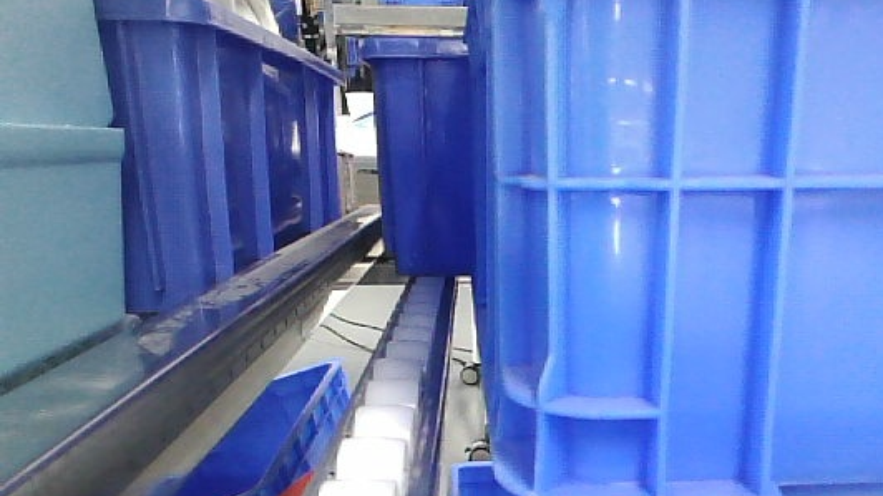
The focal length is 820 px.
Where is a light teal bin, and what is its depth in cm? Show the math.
Position in the image: (60, 171)
Opposite edges: (62, 128), (62, 352)
Size in pixels = 352 - 128 = 224 px
True size ≈ 9.9 cm
Distance = focal length × true size / size in pixels = 820 × 9.9 / 224 = 36.2 cm
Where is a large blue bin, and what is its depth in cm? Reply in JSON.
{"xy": [229, 175], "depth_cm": 50.8}
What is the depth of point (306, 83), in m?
0.728
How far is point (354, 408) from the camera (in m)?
0.349
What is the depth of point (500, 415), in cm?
24.5
